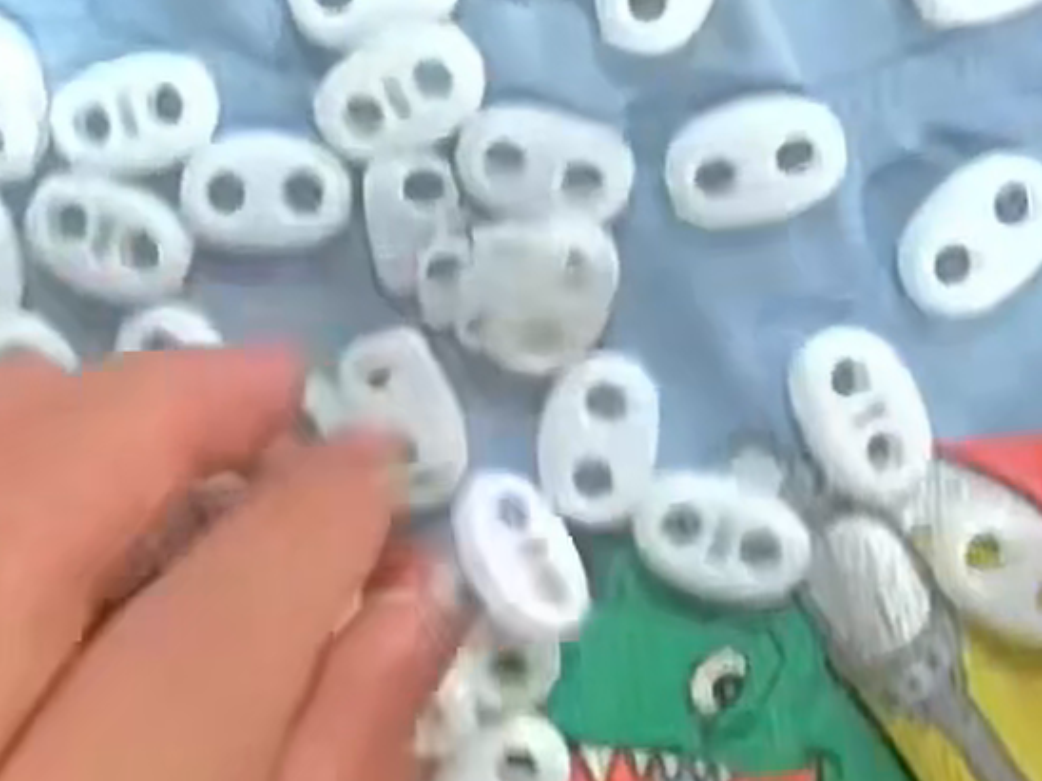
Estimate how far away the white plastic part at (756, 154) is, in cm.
18.8
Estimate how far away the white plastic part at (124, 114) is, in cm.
19.3
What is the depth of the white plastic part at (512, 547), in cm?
19.0
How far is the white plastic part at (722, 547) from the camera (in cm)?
19.3
